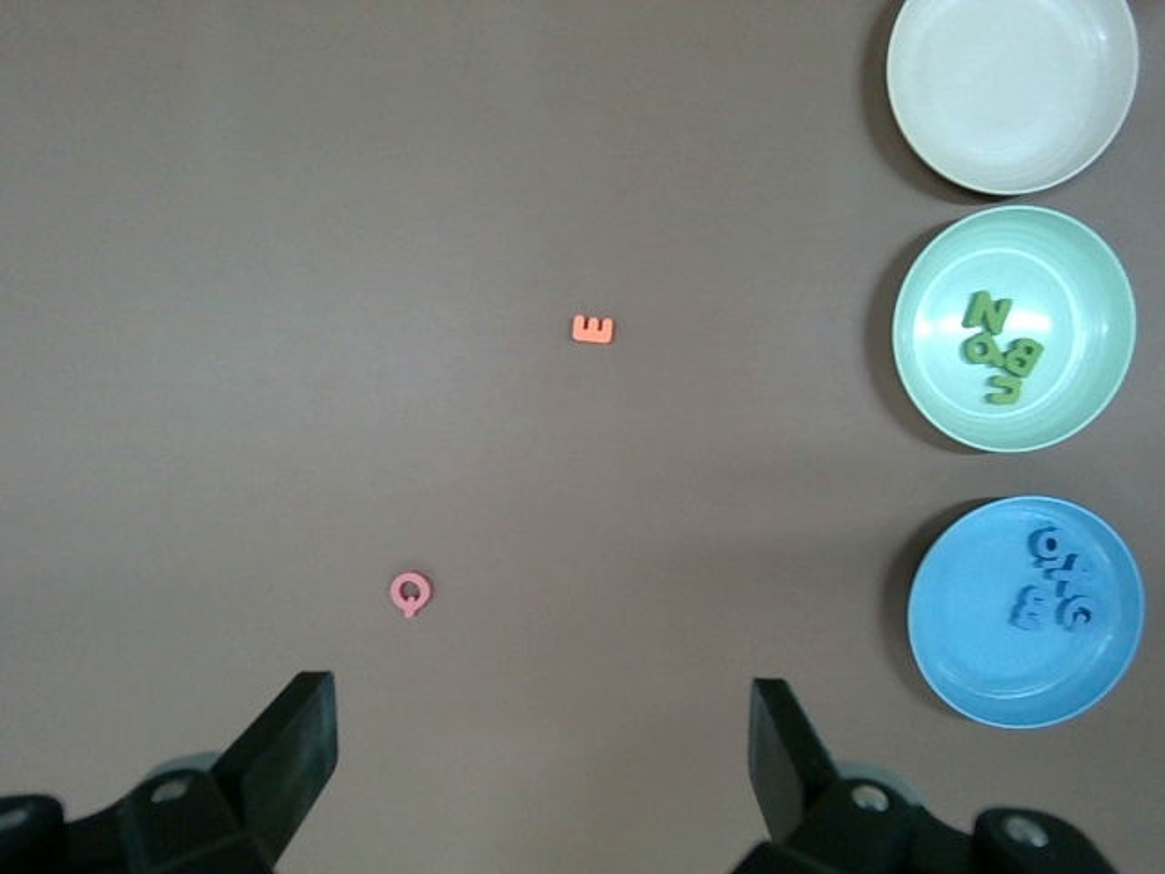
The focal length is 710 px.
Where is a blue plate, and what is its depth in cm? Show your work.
Pixel: (1025, 623)
Edges: (1026, 497), (1026, 727)
Apparent span = 727 - 497 = 230 px
Actual span ~ 19.7 cm
Distance from the camera = focal length * actual span / apparent span = 710 * 19.7 / 230 = 60.8 cm
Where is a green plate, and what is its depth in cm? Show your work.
Pixel: (1016, 310)
Edges: (1013, 206), (1013, 450)
Apparent span = 450 - 206 = 244 px
Actual span ~ 19.7 cm
Distance from the camera = focal length * actual span / apparent span = 710 * 19.7 / 244 = 57.3 cm
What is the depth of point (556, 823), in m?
0.62
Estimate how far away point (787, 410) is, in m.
0.59
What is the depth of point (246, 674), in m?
0.61
